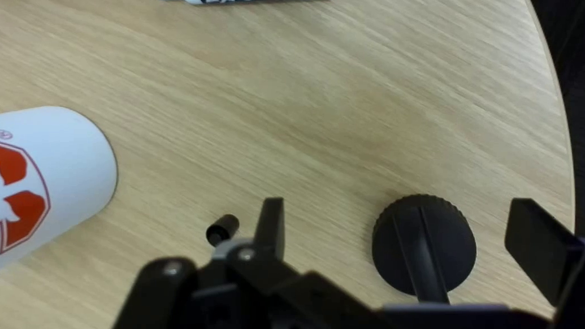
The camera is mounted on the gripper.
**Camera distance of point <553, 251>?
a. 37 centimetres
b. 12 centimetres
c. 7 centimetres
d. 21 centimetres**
b

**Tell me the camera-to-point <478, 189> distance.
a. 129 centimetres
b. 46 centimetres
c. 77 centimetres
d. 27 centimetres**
d

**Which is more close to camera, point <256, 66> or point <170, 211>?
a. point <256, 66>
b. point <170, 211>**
a

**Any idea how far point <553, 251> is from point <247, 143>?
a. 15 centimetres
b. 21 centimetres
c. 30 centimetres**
b

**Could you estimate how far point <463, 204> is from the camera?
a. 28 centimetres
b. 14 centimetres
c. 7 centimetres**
a

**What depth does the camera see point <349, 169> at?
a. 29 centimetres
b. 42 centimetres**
a

